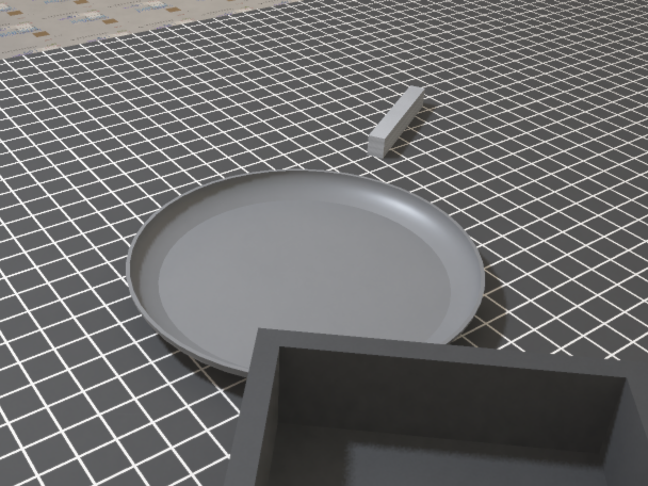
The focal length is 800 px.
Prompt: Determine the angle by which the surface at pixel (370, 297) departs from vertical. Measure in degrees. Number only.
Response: 90

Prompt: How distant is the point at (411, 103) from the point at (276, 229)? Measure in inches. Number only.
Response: 5

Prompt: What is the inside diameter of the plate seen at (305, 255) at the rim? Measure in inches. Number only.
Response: 5

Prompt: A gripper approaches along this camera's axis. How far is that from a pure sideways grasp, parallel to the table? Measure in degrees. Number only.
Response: 34

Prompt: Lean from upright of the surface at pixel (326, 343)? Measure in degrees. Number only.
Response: 90

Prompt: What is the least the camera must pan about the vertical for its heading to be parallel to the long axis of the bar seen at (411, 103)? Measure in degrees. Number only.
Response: 21

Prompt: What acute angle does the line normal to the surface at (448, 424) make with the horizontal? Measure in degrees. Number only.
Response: 0

